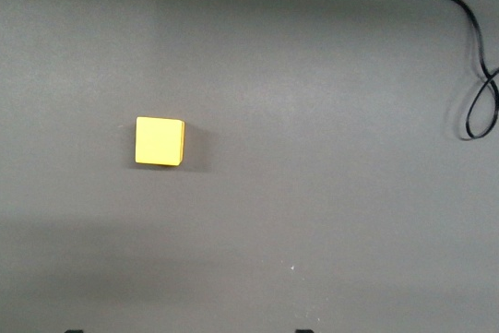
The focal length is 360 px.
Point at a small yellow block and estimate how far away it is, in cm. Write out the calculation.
Position in the image: (160, 136)
Opposite edges: (135, 140), (182, 142)
Apparent span = sqrt((182 - 135)^2 + (142 - 140)^2) = 47 px
True span: about 5.2 cm
Depth = focal length * true span / apparent span = 360 * 5.2 / 47 = 39.8 cm
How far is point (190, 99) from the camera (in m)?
0.43
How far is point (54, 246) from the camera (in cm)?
47.0
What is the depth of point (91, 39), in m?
0.42
